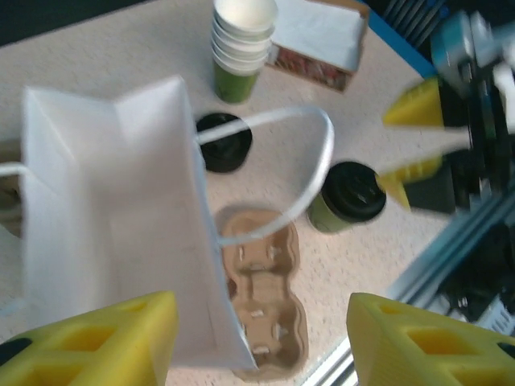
Quick sanity check: is the coffee at (351,190) closer than 6 inches to the end effector tips?
=> no
